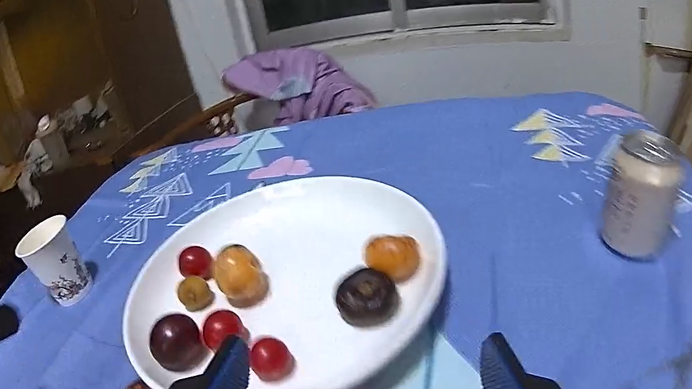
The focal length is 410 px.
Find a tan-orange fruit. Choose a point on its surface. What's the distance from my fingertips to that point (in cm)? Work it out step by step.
Where the fingertips would meet: pixel (369, 348), depth ~ 12.9 cm
Tan-orange fruit: pixel (238, 272), depth ~ 29.7 cm
Forward = object depth - fingertip depth = 29.7 - 12.9 = 16.8 cm
Right of the fingertips ~ -9.9 cm
Down from the fingertips ~ -0.9 cm
Total distance = sqrt(forward**2 + right**2 + down**2) = sqrt(16.8**2 + (-9.9)**2 + (-0.9)**2) = 19.5 cm
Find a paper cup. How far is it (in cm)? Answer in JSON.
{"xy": [54, 261], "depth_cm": 33.0}
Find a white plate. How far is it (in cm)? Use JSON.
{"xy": [312, 221], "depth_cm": 37.9}
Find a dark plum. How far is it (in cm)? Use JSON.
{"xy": [177, 342], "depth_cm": 24.7}
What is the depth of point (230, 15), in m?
1.25
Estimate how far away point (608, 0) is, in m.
1.00
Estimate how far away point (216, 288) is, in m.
0.33
